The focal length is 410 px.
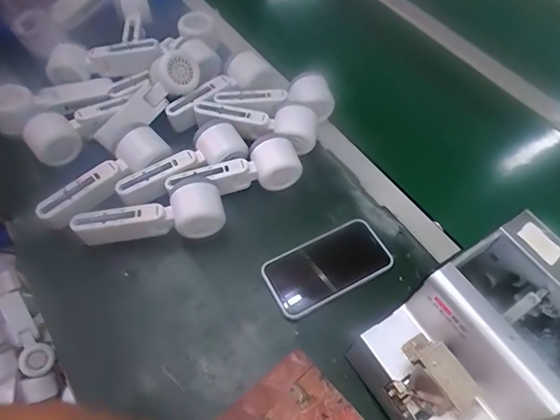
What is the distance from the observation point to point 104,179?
0.473m

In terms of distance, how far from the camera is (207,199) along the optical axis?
0.488m

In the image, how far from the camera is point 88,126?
509 mm

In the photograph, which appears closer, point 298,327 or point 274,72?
point 298,327

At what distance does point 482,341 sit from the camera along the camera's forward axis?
1.022 ft

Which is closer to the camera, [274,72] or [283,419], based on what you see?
[283,419]

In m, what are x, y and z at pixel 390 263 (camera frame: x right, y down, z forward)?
(0.129, 0.063, 0.478)

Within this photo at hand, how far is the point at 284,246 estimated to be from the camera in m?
0.485

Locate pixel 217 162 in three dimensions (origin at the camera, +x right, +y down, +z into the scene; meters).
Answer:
(-0.075, -0.057, 0.492)

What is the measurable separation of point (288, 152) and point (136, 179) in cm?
18.2

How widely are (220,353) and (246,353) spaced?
0.026 metres

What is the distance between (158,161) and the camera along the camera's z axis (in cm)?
48.4

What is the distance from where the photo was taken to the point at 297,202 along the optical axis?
0.512 m

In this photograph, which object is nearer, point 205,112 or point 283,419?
point 283,419

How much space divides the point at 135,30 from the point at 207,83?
6.27 inches

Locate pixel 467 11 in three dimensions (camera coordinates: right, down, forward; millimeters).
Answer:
(608, -641, 1324)

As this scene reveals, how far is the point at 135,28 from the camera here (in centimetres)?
60.1

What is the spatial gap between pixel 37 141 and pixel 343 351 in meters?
0.428

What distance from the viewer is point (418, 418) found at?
0.340m

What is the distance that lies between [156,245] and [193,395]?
0.553 feet

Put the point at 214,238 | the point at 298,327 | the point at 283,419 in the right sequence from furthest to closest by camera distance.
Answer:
1. the point at 214,238
2. the point at 298,327
3. the point at 283,419

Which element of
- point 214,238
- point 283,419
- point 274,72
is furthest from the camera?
point 274,72
